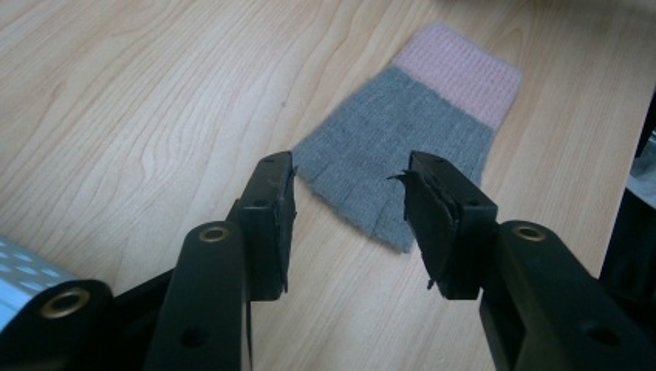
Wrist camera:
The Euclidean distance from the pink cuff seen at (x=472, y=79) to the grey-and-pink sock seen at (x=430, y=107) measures 5 cm.
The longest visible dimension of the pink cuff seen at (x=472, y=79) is 9 cm.
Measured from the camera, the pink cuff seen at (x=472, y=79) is 25 cm away.
